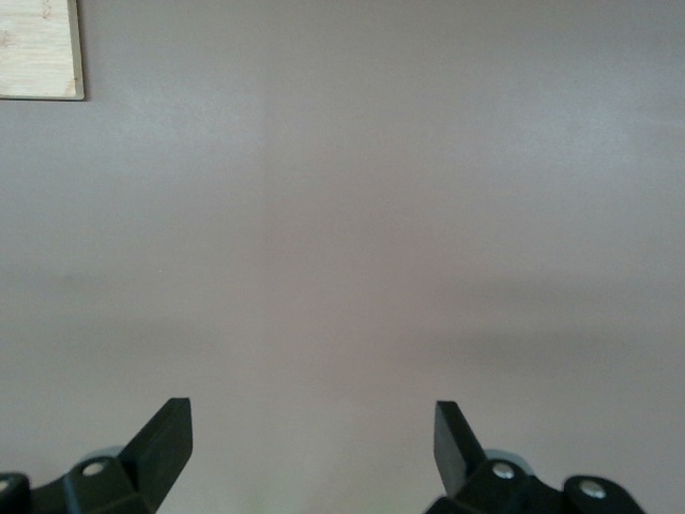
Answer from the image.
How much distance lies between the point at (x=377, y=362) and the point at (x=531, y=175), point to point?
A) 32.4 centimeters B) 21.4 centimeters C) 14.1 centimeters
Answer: A) 32.4 centimeters
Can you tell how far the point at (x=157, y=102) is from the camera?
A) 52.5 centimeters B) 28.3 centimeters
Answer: A) 52.5 centimeters
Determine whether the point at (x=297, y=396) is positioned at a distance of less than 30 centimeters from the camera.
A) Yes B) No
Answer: B) No
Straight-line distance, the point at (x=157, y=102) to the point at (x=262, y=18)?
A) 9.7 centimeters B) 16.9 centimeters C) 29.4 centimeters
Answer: B) 16.9 centimeters
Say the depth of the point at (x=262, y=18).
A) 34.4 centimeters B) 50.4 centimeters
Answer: B) 50.4 centimeters
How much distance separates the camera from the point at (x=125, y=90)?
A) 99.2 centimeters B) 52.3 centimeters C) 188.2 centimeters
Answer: B) 52.3 centimeters
